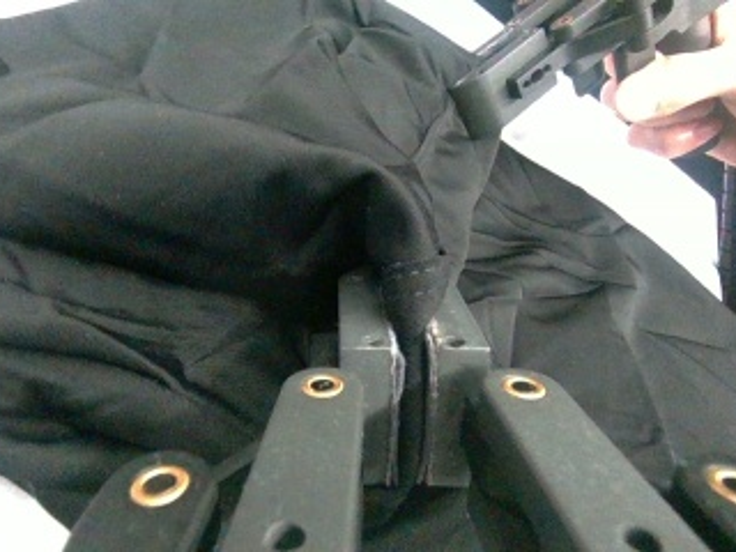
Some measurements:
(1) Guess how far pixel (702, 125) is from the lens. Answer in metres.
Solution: Approximately 0.229 m.
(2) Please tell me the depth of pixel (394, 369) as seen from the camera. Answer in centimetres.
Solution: Depth: 8.2 cm.
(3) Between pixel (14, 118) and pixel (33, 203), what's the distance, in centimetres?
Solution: I get 1.9 cm.
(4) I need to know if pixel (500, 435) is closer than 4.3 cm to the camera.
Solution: no
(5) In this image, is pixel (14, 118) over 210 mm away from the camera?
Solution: no
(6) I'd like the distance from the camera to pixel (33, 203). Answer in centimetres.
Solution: Its depth is about 9.3 cm.
